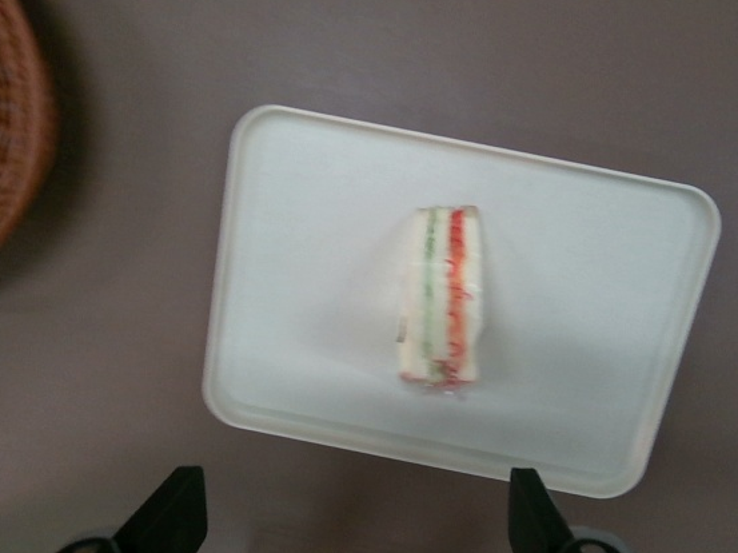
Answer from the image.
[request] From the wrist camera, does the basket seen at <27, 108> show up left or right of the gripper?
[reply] left
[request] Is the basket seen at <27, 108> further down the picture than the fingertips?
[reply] no
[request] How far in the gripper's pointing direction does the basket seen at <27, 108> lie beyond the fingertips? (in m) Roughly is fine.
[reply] about 0.22 m
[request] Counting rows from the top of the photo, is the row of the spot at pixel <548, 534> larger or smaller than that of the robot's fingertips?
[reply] larger
